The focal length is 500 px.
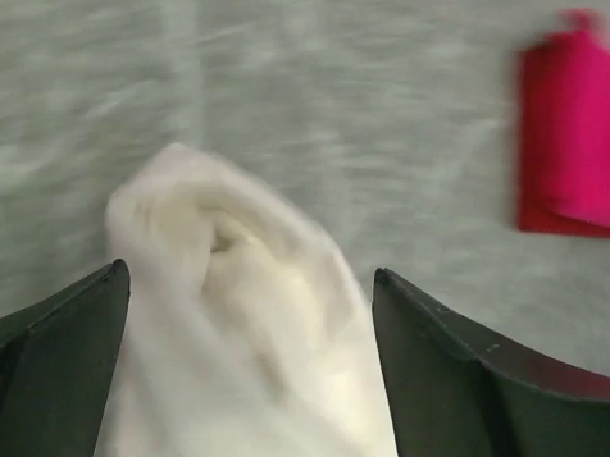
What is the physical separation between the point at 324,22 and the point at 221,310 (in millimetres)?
245

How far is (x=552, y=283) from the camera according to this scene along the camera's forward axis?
62.1 cm

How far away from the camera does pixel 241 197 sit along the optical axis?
0.954 ft

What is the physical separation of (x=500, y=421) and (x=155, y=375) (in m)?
0.234

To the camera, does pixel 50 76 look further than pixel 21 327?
Yes

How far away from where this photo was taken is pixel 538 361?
0.085m

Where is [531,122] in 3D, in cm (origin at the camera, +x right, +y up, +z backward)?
(24.0, 11.3, -54.7)

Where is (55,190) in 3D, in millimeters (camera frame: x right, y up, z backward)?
(-141, 22, -274)

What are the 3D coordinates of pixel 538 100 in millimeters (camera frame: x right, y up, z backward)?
(246, 136, -542)

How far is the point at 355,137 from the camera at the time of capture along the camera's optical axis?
418mm

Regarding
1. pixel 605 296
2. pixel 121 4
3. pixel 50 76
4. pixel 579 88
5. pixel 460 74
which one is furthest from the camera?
pixel 605 296

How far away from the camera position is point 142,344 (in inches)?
10.57

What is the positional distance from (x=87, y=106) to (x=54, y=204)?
0.060 metres

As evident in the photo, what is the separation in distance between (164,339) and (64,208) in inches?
3.72

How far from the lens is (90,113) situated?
0.934 feet

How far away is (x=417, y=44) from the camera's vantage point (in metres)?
0.466

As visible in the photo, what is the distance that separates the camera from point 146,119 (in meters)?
0.307

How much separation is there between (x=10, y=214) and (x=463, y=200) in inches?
15.90

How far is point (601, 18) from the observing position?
2.388 ft

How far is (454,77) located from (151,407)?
409 mm

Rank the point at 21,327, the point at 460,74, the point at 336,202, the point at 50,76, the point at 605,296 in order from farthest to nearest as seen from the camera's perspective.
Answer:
the point at 605,296 > the point at 460,74 > the point at 336,202 > the point at 50,76 > the point at 21,327

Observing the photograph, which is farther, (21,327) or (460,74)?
(460,74)

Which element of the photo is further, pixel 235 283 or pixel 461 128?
pixel 461 128
